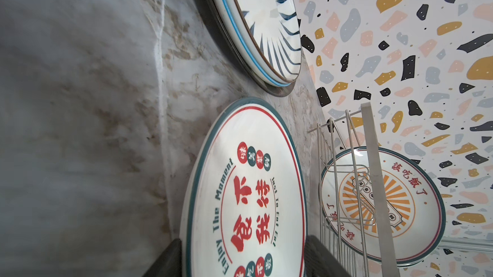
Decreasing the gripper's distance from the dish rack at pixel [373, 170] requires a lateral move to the right.
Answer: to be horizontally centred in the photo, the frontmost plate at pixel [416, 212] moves left.
